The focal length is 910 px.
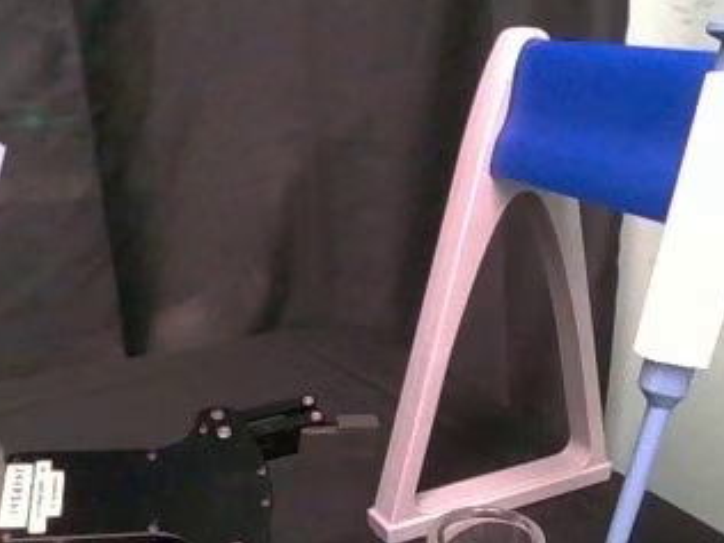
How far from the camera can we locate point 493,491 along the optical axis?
1.797 feet

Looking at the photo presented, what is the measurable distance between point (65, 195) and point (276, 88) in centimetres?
19.2

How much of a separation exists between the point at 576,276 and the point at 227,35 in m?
0.375

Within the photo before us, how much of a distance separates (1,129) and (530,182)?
1.382 ft

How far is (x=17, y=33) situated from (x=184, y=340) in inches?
11.15

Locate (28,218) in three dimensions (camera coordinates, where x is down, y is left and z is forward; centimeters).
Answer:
(-3.9, 25.4, 70.8)

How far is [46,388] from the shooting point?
72.7cm

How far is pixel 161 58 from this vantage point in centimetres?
73.1

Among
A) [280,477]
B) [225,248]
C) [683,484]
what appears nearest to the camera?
[280,477]

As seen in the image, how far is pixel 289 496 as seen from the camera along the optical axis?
1.846 ft

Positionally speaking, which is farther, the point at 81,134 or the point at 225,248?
the point at 225,248

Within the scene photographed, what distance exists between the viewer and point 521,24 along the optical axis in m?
0.818

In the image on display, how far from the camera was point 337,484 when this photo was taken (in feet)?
1.875

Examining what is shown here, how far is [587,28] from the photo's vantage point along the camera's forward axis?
842 mm

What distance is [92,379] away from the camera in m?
0.744

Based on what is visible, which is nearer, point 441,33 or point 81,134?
point 81,134

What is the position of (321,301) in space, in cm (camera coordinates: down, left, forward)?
(2.9, 3.7, 85.4)

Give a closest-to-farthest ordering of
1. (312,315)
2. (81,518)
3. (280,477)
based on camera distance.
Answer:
(81,518), (280,477), (312,315)

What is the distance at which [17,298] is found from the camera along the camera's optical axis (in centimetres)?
72.4

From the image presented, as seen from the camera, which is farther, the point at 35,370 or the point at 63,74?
the point at 35,370

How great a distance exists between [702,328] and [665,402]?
3.2 cm

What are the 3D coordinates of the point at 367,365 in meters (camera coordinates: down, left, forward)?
(0.080, -0.005, 0.754)

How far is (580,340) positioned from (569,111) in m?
0.166
